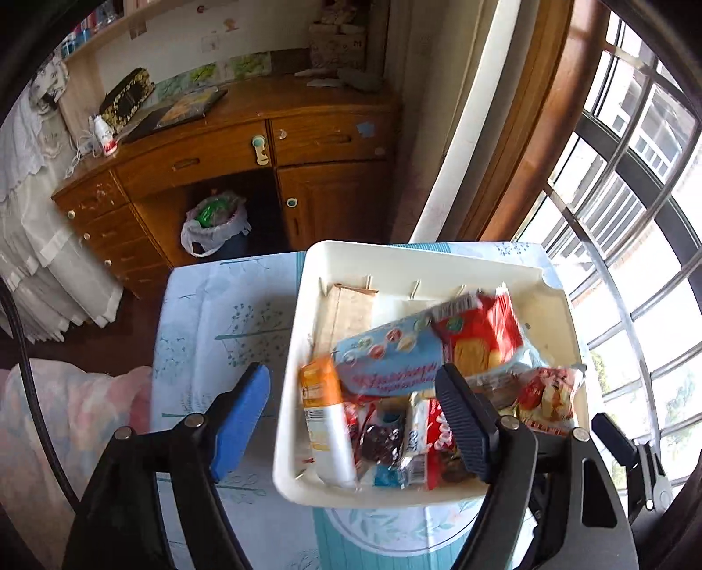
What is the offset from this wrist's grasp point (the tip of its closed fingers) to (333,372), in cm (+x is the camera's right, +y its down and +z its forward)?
(-1.3, 2.7, 8.7)

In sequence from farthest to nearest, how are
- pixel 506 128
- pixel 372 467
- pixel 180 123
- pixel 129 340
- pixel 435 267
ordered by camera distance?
pixel 129 340 → pixel 180 123 → pixel 506 128 → pixel 435 267 → pixel 372 467

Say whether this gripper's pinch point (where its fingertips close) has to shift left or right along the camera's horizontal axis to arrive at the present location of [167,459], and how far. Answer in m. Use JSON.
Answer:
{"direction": "left", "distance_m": 0.052}

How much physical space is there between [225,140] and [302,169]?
0.231m

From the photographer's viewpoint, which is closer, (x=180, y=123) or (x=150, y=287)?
(x=180, y=123)

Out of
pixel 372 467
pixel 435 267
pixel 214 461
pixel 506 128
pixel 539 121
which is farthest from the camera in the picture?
pixel 506 128

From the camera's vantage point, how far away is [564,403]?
0.167m

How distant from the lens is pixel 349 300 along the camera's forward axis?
32.8 cm

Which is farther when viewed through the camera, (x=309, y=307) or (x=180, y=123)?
(x=180, y=123)

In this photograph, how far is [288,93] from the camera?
60.0 centimetres

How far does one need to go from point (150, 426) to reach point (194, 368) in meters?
0.104

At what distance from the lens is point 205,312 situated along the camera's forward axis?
12.84 inches

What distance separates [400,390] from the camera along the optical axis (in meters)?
0.219

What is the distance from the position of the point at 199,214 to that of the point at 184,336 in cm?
91.2

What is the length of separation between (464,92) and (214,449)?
520 mm

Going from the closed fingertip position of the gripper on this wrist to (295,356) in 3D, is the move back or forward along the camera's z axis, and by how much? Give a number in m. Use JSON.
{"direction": "forward", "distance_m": 0.085}

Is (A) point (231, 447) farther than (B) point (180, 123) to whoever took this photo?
No

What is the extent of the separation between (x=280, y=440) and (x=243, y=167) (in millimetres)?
694

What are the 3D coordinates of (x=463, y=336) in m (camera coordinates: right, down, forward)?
(0.087, 0.029, 0.192)

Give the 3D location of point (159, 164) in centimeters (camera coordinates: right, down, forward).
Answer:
(-52.2, -36.5, 54.3)

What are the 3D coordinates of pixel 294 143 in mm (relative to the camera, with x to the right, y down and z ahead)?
(-142, -399, 610)

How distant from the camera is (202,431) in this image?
0.218ft

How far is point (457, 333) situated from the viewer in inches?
7.68

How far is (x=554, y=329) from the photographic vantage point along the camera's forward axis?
0.881 feet

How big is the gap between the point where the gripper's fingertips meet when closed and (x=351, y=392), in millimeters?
123

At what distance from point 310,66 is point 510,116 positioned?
78.5 cm

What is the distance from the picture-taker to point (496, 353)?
7.05 inches
